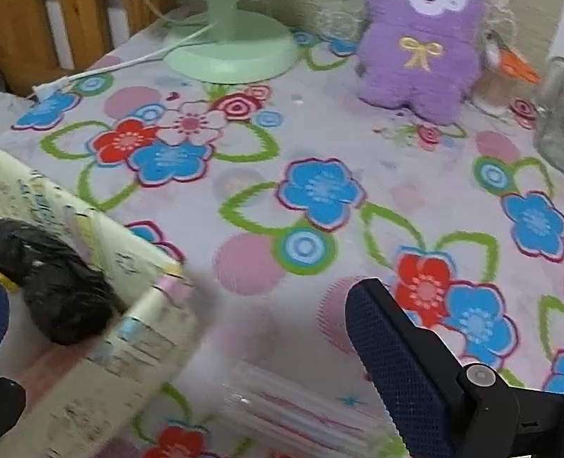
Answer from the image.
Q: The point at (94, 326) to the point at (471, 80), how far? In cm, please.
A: 44 cm.
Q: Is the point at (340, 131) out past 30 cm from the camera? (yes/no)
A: Yes.
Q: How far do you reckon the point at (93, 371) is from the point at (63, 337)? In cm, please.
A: 4 cm.
